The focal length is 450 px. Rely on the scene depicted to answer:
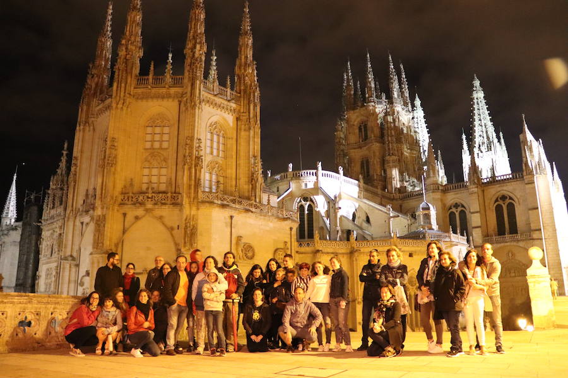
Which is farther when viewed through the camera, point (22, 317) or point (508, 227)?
point (508, 227)

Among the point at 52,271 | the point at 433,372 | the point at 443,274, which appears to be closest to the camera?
the point at 433,372

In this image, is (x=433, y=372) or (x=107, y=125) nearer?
(x=433, y=372)

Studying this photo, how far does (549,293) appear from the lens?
42.2 ft

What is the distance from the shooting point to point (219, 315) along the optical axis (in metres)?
8.95

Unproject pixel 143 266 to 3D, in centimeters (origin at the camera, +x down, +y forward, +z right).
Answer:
(372, 2173, -675)

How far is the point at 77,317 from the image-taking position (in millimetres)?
8805

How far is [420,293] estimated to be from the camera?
28.5 ft

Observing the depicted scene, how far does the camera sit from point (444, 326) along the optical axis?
27.5 m

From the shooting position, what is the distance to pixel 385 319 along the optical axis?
8.31m

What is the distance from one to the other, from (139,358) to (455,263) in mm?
5903

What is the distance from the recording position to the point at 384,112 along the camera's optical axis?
191 feet

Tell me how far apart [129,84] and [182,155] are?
5.12 meters

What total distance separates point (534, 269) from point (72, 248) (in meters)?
22.4

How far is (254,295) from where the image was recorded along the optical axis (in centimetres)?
967

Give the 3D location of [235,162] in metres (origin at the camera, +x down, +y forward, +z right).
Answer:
(-1.57, 26.41, -2.86)

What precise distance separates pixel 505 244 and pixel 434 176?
9.97 metres

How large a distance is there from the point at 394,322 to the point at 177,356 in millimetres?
4082

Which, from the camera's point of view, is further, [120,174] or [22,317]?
[120,174]

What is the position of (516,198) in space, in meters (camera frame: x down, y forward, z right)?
(0.85, 41.78, 21.50)

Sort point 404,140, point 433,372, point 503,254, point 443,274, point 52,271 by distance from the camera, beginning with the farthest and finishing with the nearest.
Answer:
1. point 404,140
2. point 503,254
3. point 52,271
4. point 443,274
5. point 433,372

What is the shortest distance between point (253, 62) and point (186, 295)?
21243mm

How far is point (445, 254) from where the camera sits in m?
8.31
